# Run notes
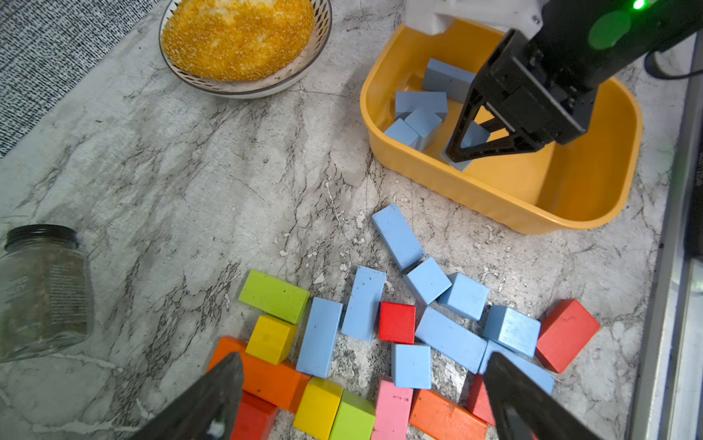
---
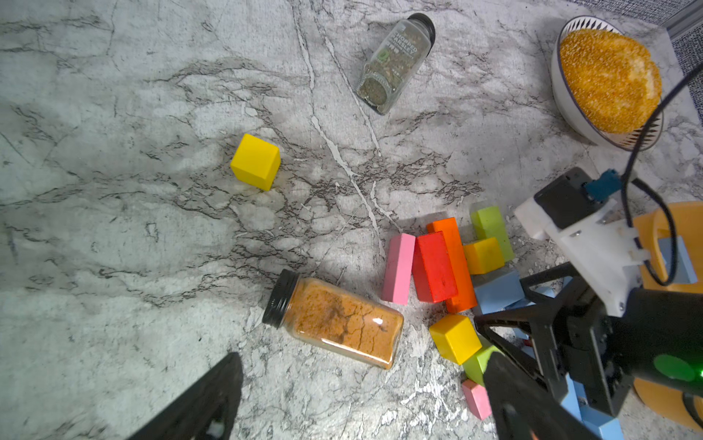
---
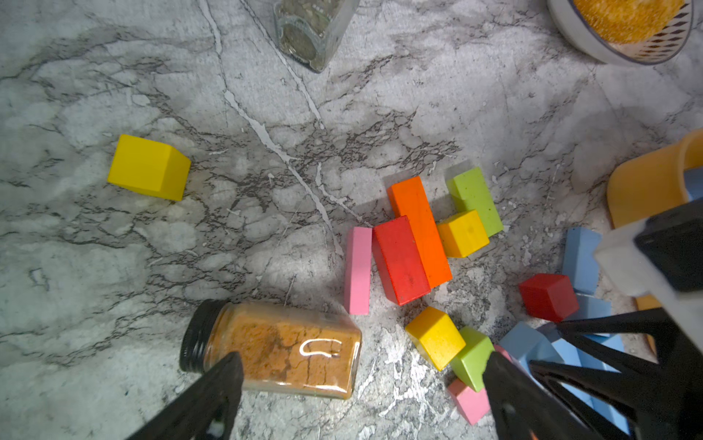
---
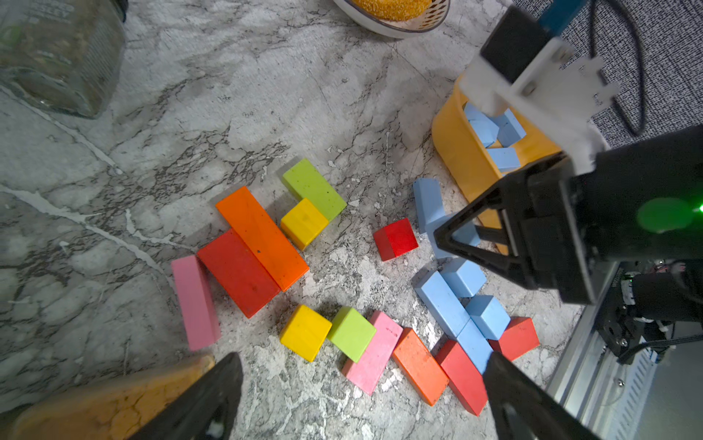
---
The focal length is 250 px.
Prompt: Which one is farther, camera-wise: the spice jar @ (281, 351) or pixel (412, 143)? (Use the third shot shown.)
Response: Pixel (412, 143).

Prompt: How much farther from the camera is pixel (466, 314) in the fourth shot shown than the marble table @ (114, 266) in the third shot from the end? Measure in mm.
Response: 70 mm.

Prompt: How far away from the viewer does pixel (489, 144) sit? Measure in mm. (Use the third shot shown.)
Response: 245 mm.

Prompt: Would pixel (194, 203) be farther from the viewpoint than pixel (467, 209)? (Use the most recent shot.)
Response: Yes.

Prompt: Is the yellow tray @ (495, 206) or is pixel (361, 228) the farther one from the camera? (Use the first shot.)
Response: Pixel (361, 228).

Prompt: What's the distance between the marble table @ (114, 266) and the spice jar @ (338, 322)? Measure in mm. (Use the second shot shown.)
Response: 174 mm.

